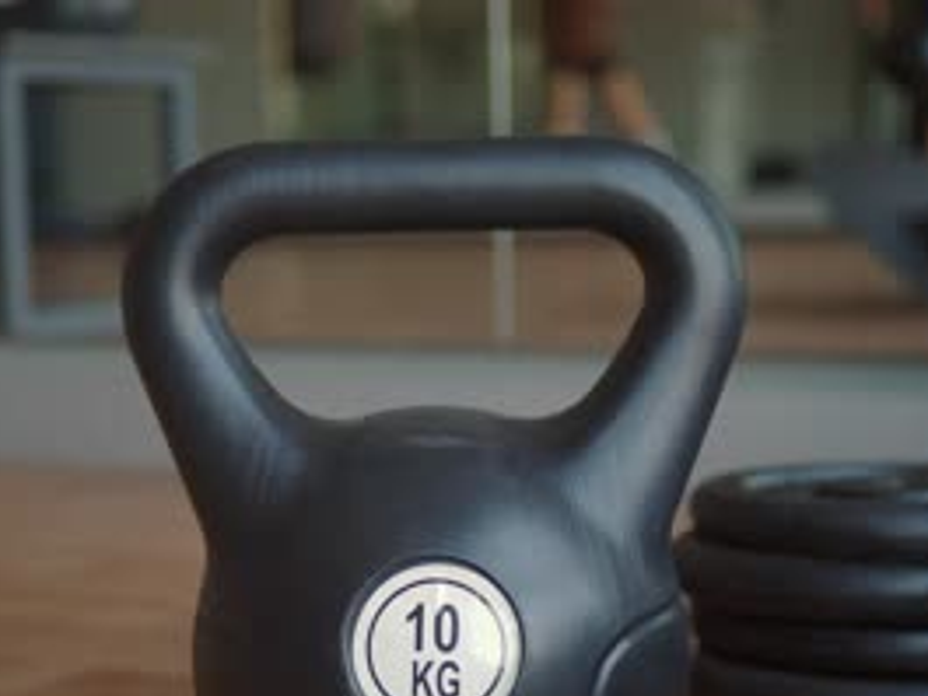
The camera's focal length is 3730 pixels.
the kettlebell handle size along longest axis	25 cm
Euclidean distance the stack of weight plates located at (901,603) to the rubber weight plate located at (887,589)	1 cm
the round white label depth estimate	148 cm
farther from lens, the rubber weight plate located at (887,589) or the kettlebell handle	the rubber weight plate
